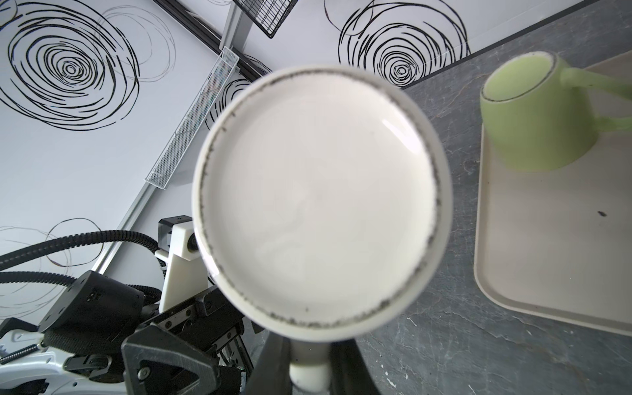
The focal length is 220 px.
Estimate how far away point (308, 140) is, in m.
0.060
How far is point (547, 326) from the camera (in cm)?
20.1
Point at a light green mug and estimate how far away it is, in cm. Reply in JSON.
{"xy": [543, 124], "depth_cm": 21.5}
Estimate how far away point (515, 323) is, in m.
0.218
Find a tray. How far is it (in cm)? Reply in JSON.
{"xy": [554, 247], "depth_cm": 21.9}
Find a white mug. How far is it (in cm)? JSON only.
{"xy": [323, 187], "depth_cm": 5.9}
